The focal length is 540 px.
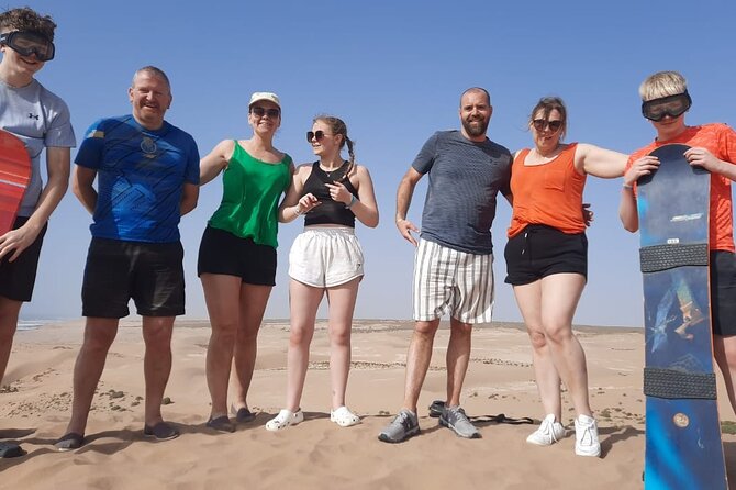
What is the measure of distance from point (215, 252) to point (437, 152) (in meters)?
2.29

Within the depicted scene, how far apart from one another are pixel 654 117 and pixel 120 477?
14.9 feet

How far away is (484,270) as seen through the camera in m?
5.01

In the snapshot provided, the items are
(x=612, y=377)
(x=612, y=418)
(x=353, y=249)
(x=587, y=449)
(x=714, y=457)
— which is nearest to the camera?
(x=714, y=457)

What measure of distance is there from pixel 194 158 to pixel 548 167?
10.2 ft

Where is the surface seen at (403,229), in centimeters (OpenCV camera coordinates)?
(34, -15, 525)

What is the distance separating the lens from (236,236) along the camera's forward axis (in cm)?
506

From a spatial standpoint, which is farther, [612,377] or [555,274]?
[612,377]

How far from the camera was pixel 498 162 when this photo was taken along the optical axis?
16.6ft

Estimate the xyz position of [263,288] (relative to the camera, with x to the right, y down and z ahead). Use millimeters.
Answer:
(-1012, 418, 5250)

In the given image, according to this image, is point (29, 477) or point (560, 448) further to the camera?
point (560, 448)

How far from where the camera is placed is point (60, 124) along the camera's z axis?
4.33 meters

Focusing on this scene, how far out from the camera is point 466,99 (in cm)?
509

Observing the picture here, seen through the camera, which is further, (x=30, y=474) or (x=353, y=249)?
(x=353, y=249)

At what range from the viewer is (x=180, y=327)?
155ft

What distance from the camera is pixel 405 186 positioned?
5395 mm

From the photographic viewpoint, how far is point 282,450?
4305mm

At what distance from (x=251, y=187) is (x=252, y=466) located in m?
2.47

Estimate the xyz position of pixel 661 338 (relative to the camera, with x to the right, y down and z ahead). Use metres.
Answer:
(2.05, 0.66, 3.80)

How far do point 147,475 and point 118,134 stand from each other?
269cm

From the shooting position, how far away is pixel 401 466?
13.1 feet

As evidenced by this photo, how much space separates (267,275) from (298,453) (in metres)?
1.70

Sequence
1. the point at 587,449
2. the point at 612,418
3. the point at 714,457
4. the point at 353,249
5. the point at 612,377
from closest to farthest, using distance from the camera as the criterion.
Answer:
the point at 714,457
the point at 587,449
the point at 353,249
the point at 612,418
the point at 612,377
